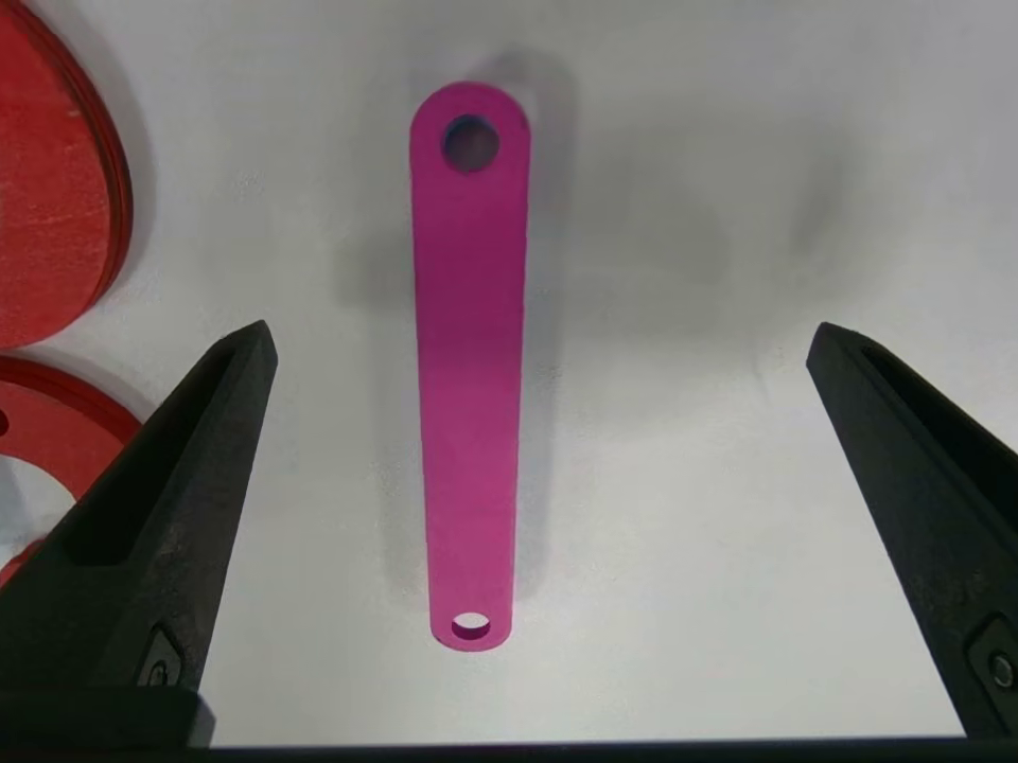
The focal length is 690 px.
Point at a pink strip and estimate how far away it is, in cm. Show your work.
Location: (468, 360)
Edges: (418, 367), (521, 367)
Span in pixels = 521 - 418 = 103 px
Physical span: about 2.0 cm
Distance = focal length * physical span / span in pixels = 690 * 2.0 / 103 = 13.4 cm
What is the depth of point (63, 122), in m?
0.113
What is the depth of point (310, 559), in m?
0.171
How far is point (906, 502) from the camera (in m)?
0.093
